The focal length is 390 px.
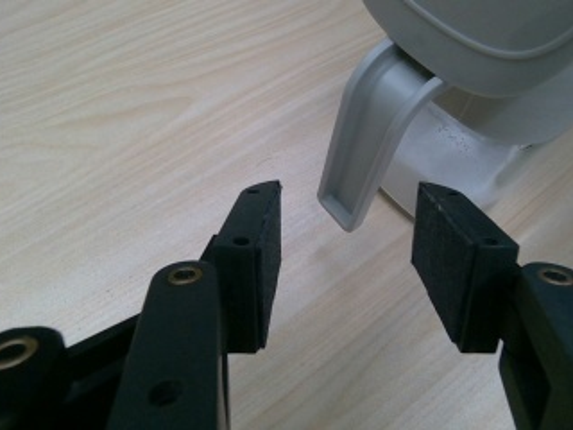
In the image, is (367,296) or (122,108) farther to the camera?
(122,108)

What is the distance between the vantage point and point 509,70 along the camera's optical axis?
0.084 m

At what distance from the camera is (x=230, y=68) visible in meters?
0.235

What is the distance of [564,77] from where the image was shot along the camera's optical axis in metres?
0.099

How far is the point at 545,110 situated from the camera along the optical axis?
110 mm

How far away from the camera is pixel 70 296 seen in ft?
0.545

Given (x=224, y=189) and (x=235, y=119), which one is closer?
(x=224, y=189)

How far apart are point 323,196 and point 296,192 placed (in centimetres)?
3.6

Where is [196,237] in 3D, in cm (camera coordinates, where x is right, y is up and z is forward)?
(-4.0, -1.0, 18.0)

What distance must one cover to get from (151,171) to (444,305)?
0.155 m

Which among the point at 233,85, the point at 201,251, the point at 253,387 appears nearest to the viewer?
the point at 253,387

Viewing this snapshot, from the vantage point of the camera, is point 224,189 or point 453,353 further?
point 224,189

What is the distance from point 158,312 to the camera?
0.223 feet

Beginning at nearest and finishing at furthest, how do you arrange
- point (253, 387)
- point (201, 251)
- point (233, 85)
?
point (253, 387) → point (201, 251) → point (233, 85)

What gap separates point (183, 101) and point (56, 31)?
0.320 ft

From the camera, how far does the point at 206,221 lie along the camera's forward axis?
7.23 inches

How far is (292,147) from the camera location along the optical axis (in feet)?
0.677

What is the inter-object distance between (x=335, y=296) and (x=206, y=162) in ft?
0.306

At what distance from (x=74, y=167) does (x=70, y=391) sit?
156mm

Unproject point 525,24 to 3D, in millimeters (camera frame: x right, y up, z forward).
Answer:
(50, 40, 77)

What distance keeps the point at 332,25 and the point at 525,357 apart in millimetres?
245

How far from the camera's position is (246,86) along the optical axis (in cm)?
22.8

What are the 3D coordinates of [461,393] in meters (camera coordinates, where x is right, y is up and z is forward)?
(0.069, -0.071, 0.147)
